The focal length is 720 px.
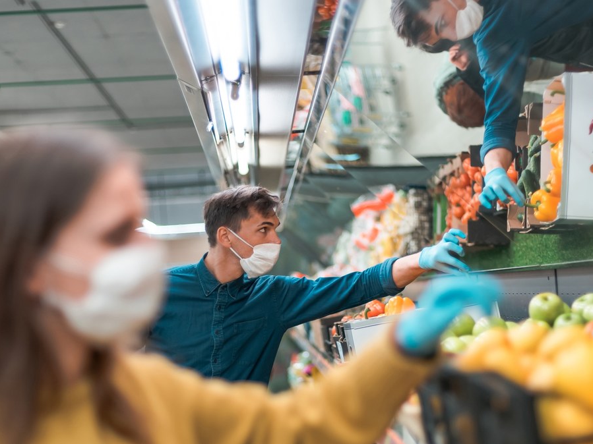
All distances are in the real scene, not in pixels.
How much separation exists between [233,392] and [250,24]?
4.27 feet

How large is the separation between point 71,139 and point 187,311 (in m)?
1.84

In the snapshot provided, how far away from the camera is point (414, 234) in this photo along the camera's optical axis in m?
4.30

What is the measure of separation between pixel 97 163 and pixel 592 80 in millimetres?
1466

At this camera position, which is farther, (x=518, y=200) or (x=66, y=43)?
(x=66, y=43)

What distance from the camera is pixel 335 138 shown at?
3.93 metres

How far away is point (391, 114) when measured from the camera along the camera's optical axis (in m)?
3.13

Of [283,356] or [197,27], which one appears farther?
[283,356]

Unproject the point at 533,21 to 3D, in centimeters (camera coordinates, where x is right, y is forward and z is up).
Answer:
(65, 193, 55)

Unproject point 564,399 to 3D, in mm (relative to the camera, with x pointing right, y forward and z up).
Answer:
(402, 1066, -267)

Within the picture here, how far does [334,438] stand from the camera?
123cm

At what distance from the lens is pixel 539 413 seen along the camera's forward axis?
40.1 inches

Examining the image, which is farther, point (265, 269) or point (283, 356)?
point (283, 356)

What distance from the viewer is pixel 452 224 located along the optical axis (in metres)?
3.61

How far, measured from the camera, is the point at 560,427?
1031 millimetres

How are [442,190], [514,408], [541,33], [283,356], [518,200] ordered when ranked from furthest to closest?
[283,356], [442,190], [518,200], [541,33], [514,408]

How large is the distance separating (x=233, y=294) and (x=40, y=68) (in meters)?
5.40

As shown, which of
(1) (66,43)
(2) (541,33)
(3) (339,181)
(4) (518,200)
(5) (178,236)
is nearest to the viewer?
(2) (541,33)

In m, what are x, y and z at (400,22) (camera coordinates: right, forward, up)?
(0.33, 2.29, 0.64)

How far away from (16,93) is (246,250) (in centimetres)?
636

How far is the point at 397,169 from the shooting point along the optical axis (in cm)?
408

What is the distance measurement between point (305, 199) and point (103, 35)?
238cm

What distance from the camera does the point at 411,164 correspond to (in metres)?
3.80
